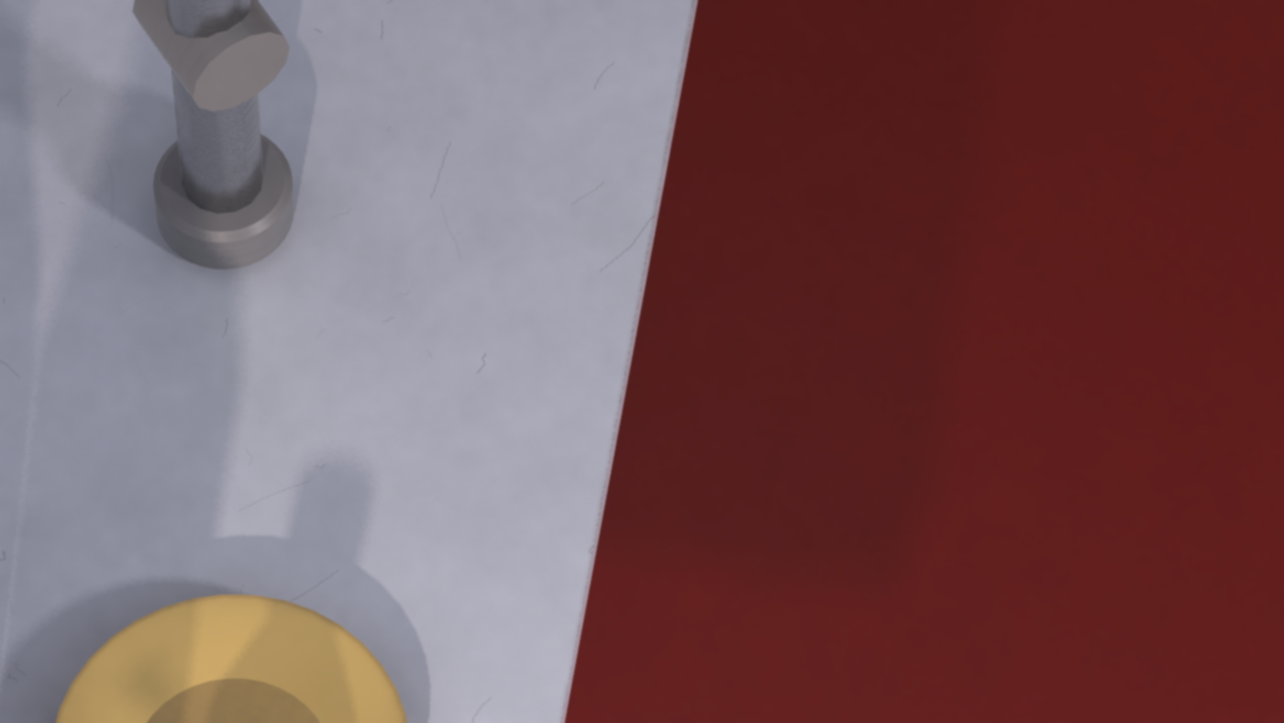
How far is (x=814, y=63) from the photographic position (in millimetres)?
3653

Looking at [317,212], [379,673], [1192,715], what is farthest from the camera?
[1192,715]

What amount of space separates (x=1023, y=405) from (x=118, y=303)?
1.081 meters

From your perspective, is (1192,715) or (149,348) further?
(1192,715)

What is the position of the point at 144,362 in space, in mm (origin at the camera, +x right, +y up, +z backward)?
(-258, -1, -2561)

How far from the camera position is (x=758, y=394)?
3.508 meters

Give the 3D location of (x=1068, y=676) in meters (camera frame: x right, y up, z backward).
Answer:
(0.294, -0.217, -3.402)

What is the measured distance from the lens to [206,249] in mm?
2571

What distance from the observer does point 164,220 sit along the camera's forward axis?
8.445ft

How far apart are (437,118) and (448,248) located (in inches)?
3.21

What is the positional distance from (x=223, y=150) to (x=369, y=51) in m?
0.172

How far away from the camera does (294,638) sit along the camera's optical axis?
97.09 inches

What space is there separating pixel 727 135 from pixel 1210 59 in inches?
14.46

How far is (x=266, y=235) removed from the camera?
8.445 feet

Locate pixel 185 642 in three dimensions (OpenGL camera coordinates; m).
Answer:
(-0.228, -0.140, -2.465)

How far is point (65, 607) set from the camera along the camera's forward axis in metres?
2.488

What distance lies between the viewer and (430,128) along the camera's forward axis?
103.94 inches

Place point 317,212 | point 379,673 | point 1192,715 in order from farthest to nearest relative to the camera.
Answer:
point 1192,715, point 317,212, point 379,673

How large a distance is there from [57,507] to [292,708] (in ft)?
0.553

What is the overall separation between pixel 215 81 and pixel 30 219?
0.684 ft

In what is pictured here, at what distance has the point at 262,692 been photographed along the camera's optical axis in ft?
8.080

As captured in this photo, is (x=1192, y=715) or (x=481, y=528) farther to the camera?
(x=1192, y=715)
